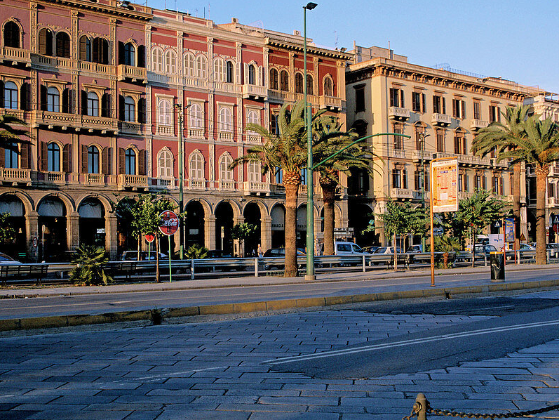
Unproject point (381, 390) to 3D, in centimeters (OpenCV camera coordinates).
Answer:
(115, 203, 710)

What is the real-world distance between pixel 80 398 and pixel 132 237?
3886 cm

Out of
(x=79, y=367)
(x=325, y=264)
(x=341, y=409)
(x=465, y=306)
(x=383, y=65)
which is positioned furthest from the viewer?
(x=383, y=65)

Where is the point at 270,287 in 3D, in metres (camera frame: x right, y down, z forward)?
(-0.35, 3.02, 24.59)

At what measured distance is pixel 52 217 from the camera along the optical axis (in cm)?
4233

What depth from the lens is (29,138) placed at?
135ft

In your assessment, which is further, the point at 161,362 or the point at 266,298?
the point at 266,298

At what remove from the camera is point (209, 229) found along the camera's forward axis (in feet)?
156

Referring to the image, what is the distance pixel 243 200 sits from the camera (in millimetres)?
49677

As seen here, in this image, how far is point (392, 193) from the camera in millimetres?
57373

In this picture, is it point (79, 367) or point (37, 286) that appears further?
point (37, 286)

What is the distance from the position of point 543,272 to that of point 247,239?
954 inches

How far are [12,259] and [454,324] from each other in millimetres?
28961

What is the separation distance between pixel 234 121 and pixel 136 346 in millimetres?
40420

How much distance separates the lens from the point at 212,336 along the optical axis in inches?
456

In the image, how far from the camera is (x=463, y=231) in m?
42.6

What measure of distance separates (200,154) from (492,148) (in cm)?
2296

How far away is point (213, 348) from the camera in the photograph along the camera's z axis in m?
10.2

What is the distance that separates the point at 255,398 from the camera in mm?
6821

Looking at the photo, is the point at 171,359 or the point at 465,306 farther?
the point at 465,306

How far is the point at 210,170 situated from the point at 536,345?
1560 inches

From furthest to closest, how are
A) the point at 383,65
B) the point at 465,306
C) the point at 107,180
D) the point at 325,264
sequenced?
the point at 383,65 > the point at 107,180 > the point at 325,264 > the point at 465,306

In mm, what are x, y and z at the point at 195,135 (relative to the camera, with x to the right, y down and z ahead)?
(-6303, -5597, 47651)
